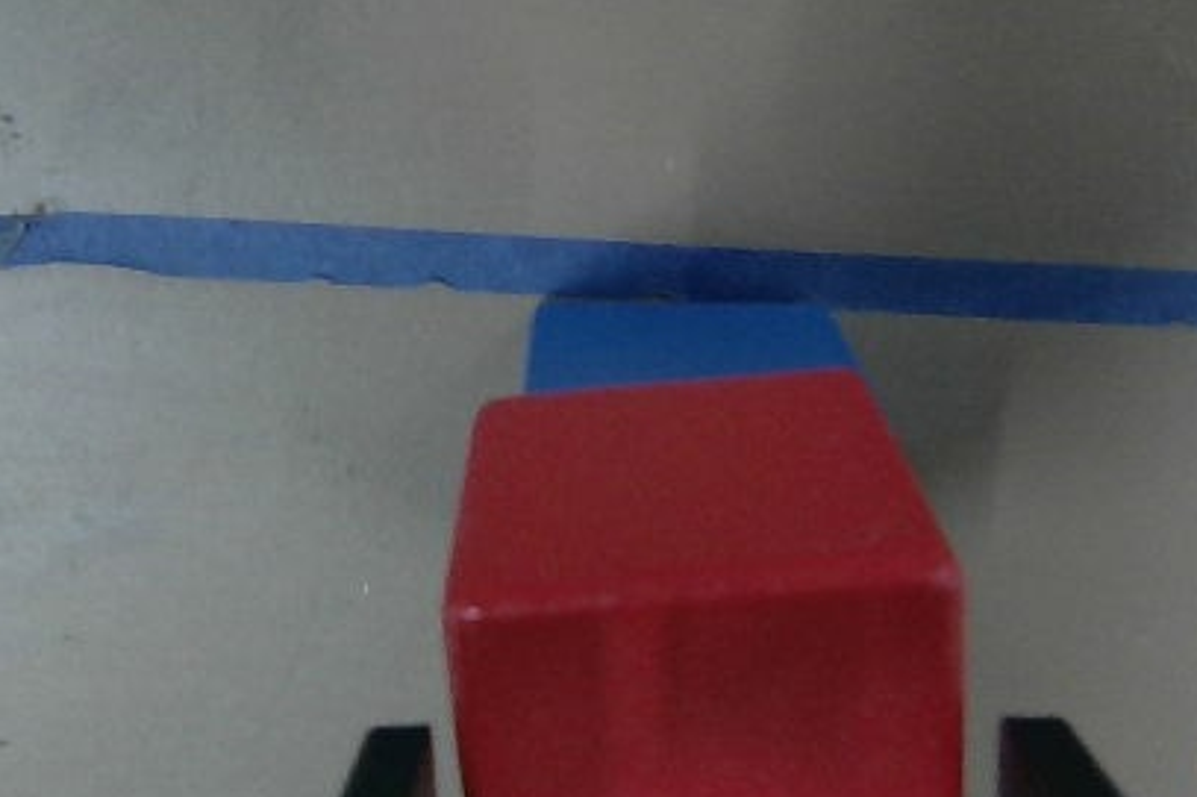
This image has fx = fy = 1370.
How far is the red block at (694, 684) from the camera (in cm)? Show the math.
Actual size ≈ 4.8 cm
Edges: (457, 702), (958, 664)
Size in the image = √((958 − 457)² + (702 − 664)²) = 502 px
Depth = focal length × actual size / size in the image = 1370 × 4.8 / 502 = 13.1 cm
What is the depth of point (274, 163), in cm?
21.2
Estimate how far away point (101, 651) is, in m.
0.24
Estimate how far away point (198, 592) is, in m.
0.23
